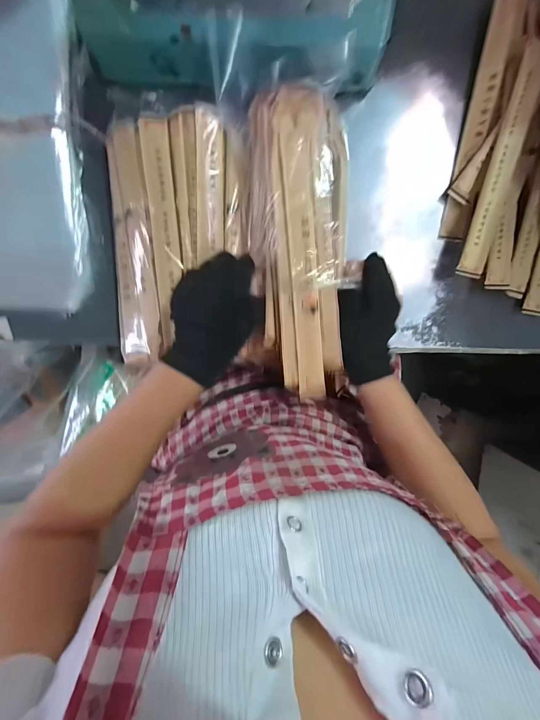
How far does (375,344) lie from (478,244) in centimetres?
18.1

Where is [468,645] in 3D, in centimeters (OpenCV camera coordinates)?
(10.2, 14.7, 15.7)

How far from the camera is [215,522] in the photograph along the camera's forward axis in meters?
0.190

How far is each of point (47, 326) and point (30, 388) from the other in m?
0.276

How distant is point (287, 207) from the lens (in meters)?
0.308

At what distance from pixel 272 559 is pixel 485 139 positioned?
19.59 inches

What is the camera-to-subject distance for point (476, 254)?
1.213ft

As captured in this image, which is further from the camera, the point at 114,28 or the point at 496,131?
the point at 496,131

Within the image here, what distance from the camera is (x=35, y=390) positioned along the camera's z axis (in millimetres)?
625

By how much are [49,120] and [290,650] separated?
503 millimetres

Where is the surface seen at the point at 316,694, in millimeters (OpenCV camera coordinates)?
(21, 152, 138)

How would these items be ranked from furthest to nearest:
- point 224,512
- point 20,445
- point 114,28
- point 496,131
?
point 20,445, point 496,131, point 114,28, point 224,512

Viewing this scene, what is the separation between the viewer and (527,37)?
345mm

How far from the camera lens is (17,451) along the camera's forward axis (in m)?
0.590

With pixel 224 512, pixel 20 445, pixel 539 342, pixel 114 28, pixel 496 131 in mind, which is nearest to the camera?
pixel 224 512

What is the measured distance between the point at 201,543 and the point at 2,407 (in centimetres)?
58.6

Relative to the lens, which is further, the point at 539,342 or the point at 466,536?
the point at 539,342

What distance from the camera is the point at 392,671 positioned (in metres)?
0.131

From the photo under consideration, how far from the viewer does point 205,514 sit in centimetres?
19.4

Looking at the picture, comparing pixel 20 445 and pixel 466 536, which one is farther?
pixel 20 445

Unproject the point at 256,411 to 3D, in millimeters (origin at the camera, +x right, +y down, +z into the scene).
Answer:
(-16, 62, 367)

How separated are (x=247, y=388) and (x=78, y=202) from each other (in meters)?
0.298

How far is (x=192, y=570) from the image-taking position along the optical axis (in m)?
0.169
